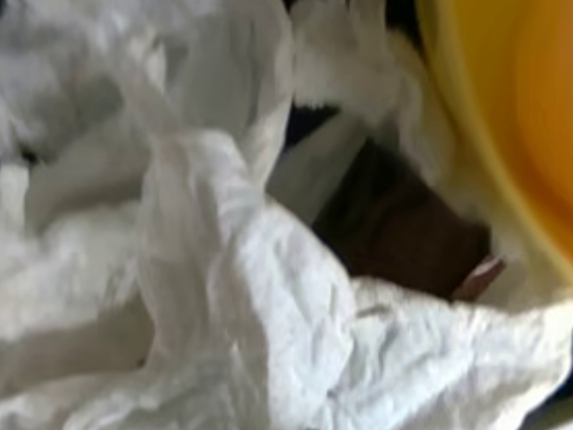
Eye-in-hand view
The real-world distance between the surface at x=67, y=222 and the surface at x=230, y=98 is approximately 3 centimetres.
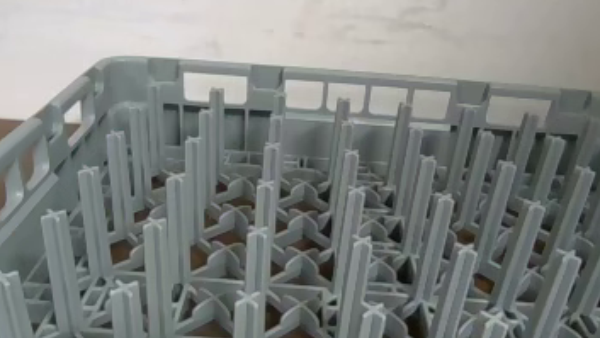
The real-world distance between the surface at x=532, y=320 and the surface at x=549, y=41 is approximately 38 centimetres.
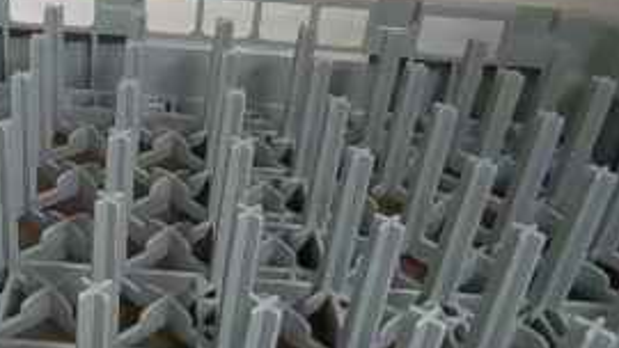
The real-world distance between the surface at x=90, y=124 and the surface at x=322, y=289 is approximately 19 centimetres.
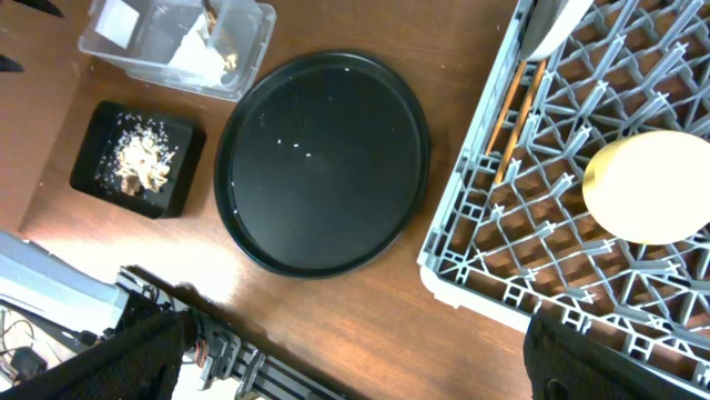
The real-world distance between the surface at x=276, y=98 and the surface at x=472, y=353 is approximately 49 centimetres.
